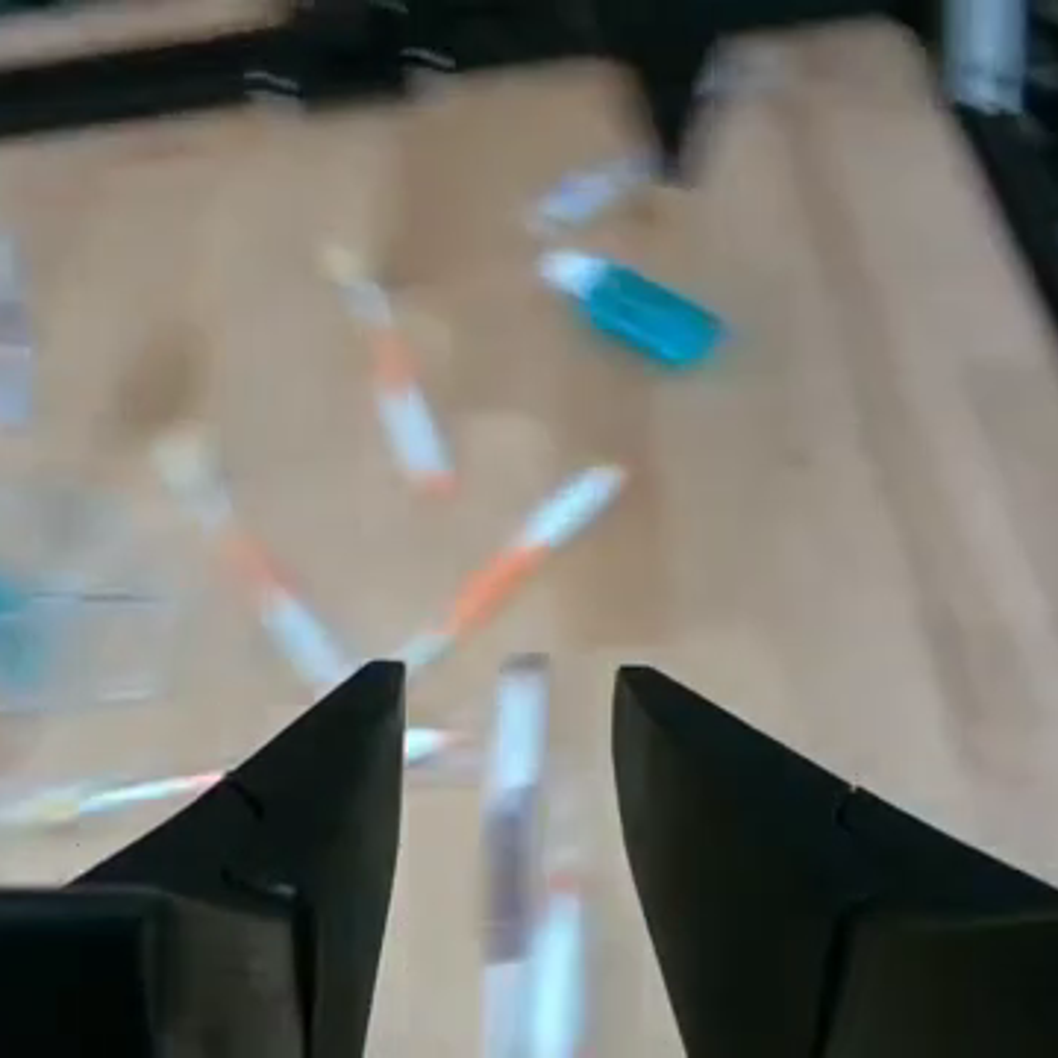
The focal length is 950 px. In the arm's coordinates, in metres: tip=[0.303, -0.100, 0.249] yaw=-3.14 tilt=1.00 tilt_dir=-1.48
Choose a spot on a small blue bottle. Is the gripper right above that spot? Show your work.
Small blue bottle: pixel (633, 307)
Spot straight below the gripper: below the picture
Gap right in the picture ≈ 0.069 m
Gap up in the picture ≈ 0.339 m
Picture right, in the arm's axes = (cos(yaw), sin(yaw)) = (cos(-3.14), sin(-3.14)) = (-1.000, -0.002)
Picture up, in the arm's axes = (-sin(yaw), cos(yaw)) = (0.002, -1.000)
Move = gap right * picture right + gap up * picture up = 0.069 * (-1.000, -0.002) + 0.339 * (0.002, -1.000) = (-0.068, -0.339) m
Goal = tip + move = (0.303, -0.100) + (-0.068, -0.339) = (0.235, -0.439) m
Length of the move = sqrt((-0.068)^2 + (-0.339)^2) = 0.346 m
Lined up (within 0.02 m)? 0.346 >= 0.02, so no
